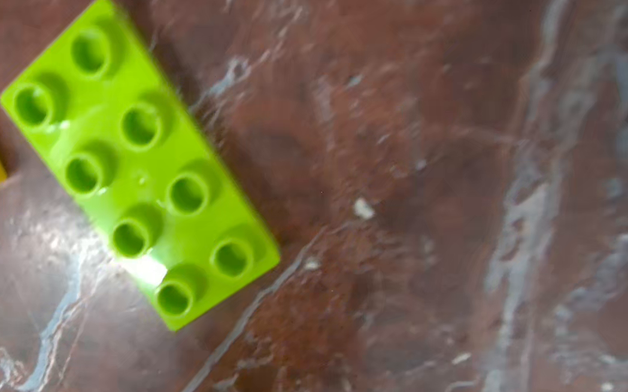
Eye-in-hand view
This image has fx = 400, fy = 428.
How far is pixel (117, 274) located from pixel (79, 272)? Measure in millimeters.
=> The distance separating pixel (117, 274) and pixel (79, 272) is roughly 10 mm.
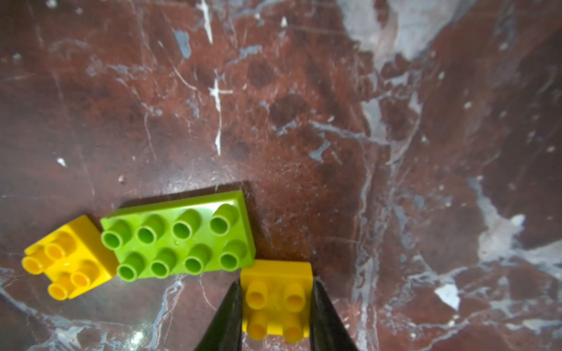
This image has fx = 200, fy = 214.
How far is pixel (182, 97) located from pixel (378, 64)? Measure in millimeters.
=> The distance separating pixel (182, 97) and pixel (378, 64) is roughly 75 mm.
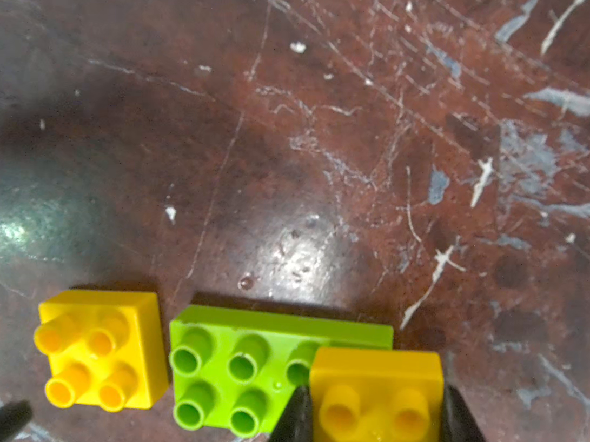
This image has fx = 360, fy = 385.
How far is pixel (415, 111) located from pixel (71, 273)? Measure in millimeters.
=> The distance separating pixel (415, 111) and pixel (71, 273) is roughly 117 mm.
